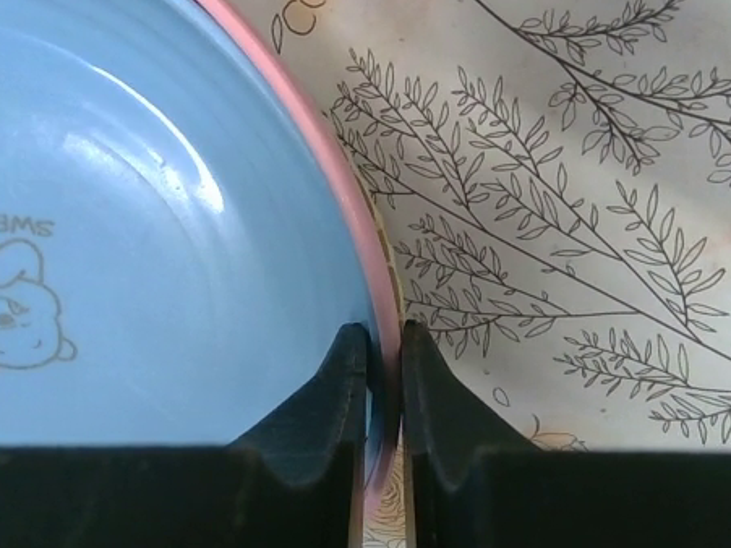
Taking depth into account, the surface at [185, 47] and the surface at [402, 138] are 5.5 cm apart.
Of the surface at [402, 138] and the surface at [185, 47], the more distant from the viewpoint is the surface at [402, 138].
The segment joining the surface at [276, 159] and the surface at [543, 196] has a length of 6.3 cm.
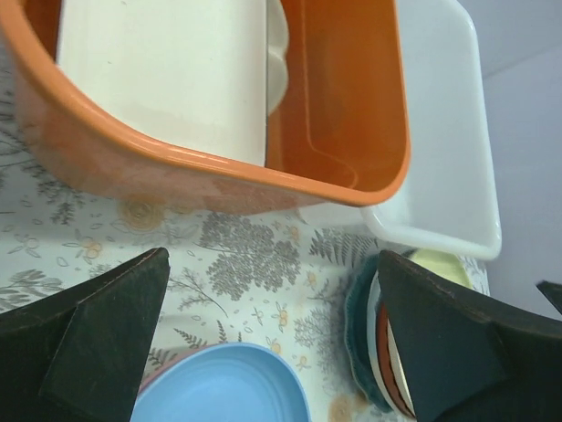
Taking depth into account, the surface at [171, 309] and the surface at [431, 177] are 44.9 cm apart.
Of the surface at [416, 398] and the surface at [456, 26], the more distant from the viewpoint is the surface at [456, 26].
The segment joining the surface at [62, 195] and the surface at [297, 31] has a length of 29.3 cm.
